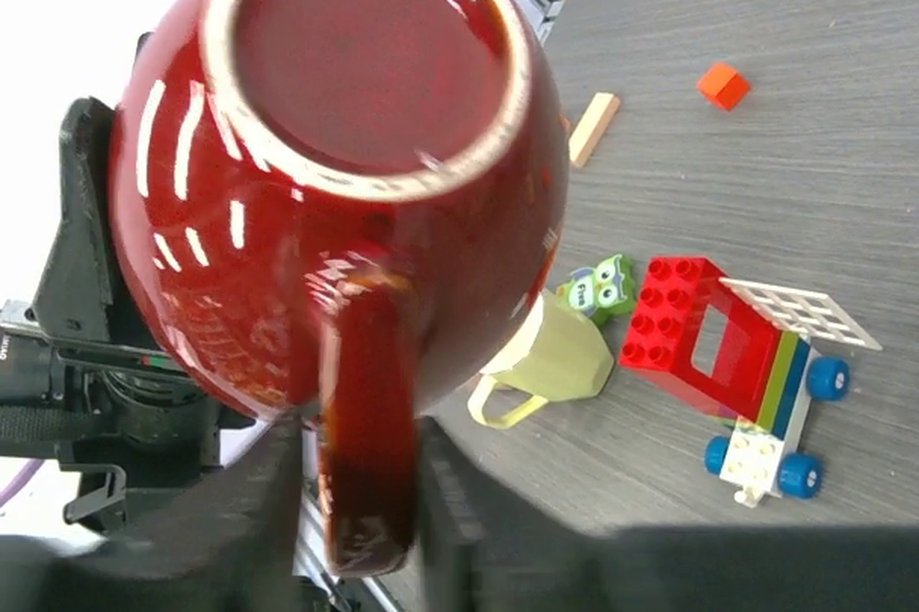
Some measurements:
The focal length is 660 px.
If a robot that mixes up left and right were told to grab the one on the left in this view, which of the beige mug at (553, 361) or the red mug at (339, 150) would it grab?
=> The beige mug.
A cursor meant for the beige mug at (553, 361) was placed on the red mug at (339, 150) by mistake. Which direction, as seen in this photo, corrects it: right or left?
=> Right.
